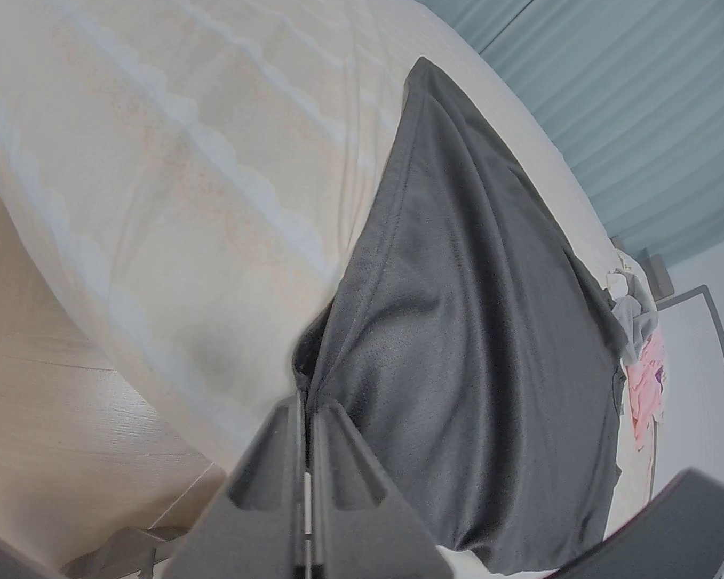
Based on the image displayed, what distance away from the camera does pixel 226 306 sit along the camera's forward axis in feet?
0.301

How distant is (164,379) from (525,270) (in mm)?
267

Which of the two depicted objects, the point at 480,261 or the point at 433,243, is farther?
the point at 480,261

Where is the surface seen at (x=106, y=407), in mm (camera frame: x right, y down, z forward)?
(-393, 204, 308)

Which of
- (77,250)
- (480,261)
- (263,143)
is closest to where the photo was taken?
(77,250)

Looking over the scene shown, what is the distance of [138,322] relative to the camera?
0.254 feet

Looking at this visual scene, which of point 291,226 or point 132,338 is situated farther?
point 291,226

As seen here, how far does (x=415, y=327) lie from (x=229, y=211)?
0.097 meters

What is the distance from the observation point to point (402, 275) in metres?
0.136

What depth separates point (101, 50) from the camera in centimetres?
7.1

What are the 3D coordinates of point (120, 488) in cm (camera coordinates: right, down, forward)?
(-35.9, 33.6, 28.2)

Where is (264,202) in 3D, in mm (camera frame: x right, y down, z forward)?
(-41, -37, 109)

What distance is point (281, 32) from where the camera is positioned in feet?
0.505

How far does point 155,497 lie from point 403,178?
55.6 cm

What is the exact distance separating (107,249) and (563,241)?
0.450m

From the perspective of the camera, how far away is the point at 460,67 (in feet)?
1.501

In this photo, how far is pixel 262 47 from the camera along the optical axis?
136 mm

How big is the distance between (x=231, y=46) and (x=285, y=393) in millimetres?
201

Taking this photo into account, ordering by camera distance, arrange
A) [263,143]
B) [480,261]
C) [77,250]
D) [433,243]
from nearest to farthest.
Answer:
[77,250]
[263,143]
[433,243]
[480,261]

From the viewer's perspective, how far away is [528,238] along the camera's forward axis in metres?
0.273

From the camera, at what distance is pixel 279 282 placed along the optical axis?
105 millimetres

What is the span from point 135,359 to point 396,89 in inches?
11.07
